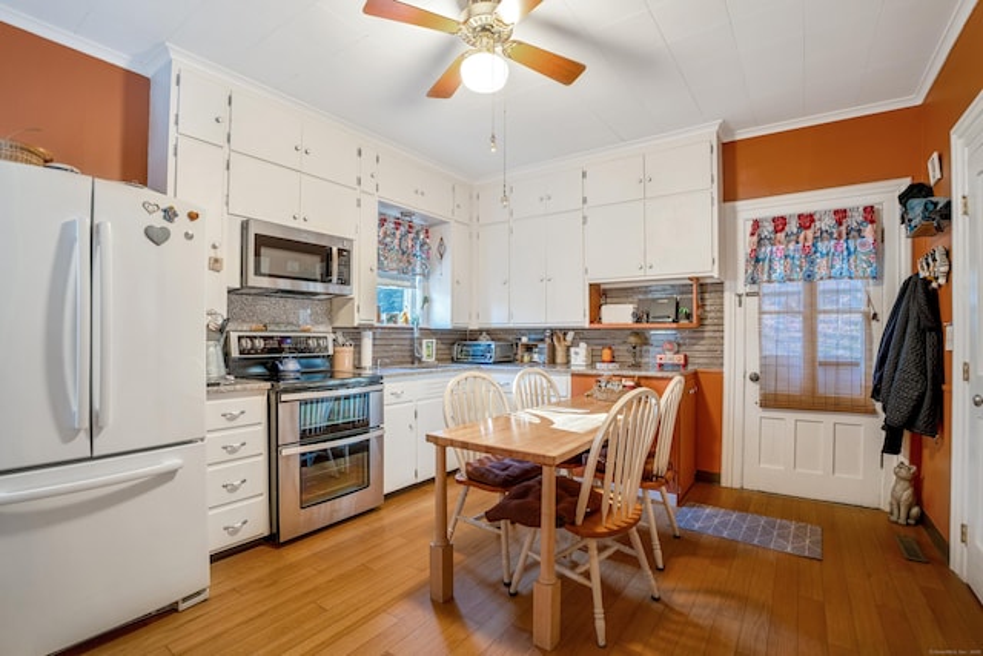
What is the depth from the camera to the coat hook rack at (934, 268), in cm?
248.3
